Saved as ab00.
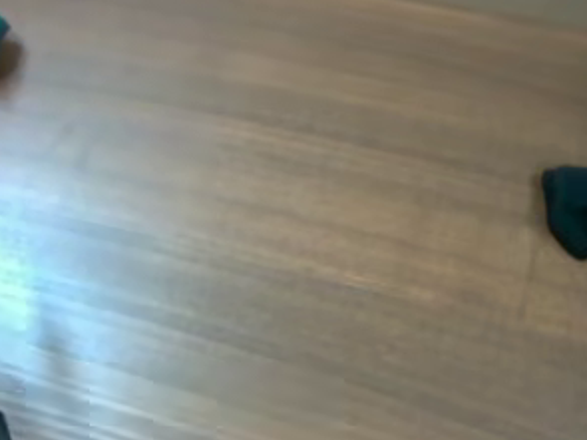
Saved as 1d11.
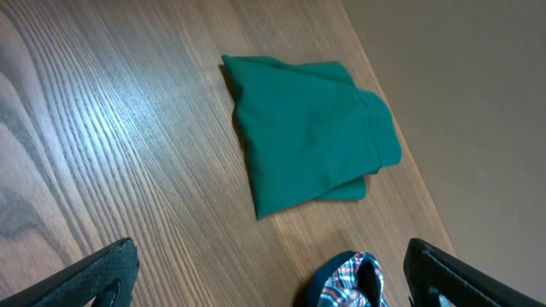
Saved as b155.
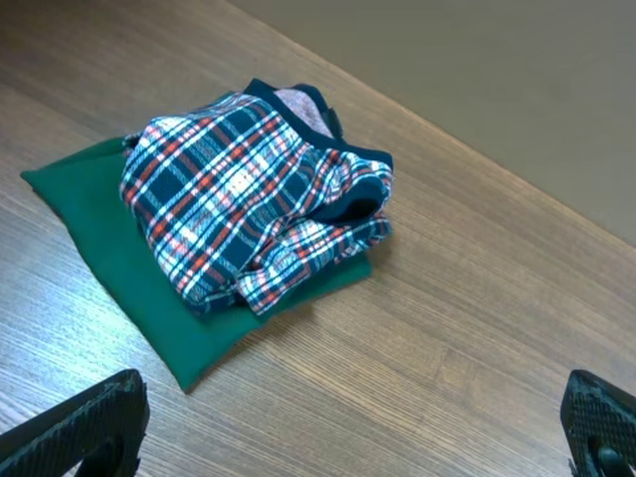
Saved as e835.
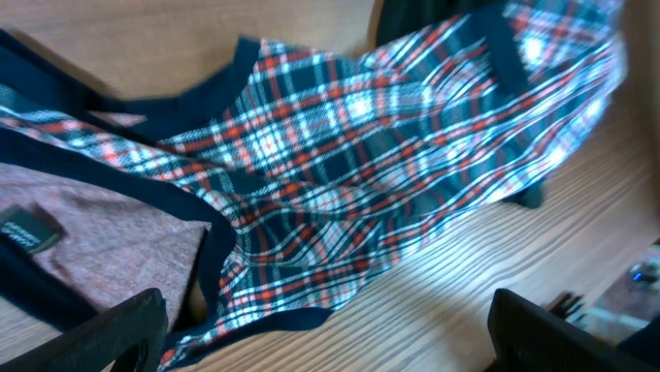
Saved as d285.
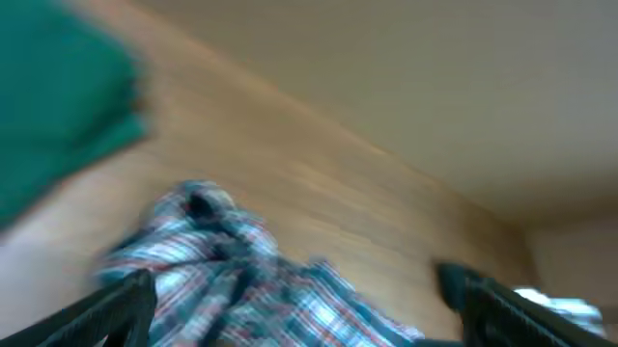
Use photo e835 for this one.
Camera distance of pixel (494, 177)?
Its depth is about 32.5 cm.
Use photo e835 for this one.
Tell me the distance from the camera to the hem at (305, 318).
Approximately 28.6 cm.
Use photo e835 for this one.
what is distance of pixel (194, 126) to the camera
22.9 cm or so.
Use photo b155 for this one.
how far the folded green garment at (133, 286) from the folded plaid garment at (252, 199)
I get 12.6 cm.
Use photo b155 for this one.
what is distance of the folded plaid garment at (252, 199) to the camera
About 35.3 cm.
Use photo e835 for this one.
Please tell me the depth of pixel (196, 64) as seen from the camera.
About 24.4 cm.
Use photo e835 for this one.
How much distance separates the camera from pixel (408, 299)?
About 35.7 cm.
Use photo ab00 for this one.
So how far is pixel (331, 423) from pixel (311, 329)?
~7.9 cm
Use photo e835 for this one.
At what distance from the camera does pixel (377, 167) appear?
Approximately 29.2 cm.
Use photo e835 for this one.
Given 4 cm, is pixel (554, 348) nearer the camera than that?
no
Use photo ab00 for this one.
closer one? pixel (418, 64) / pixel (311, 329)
pixel (311, 329)
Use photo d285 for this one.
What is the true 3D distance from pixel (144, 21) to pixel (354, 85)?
Roughly 36.5 cm.
